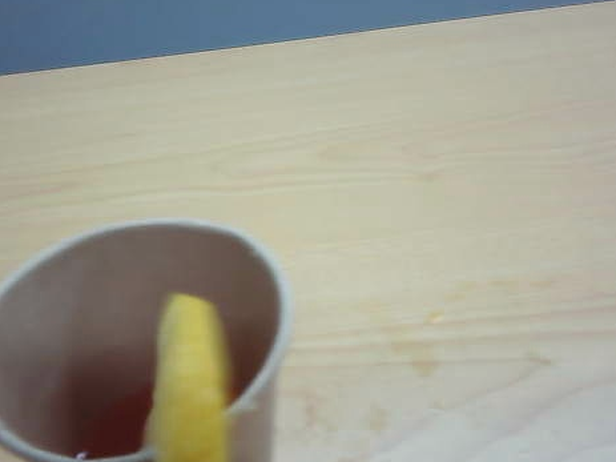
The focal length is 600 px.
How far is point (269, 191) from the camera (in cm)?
33.8
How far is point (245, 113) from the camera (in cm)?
41.2
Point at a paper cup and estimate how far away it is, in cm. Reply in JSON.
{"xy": [59, 344], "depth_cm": 16.2}
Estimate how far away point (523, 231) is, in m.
0.296
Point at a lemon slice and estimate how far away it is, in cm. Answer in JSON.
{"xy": [189, 428], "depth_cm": 8.4}
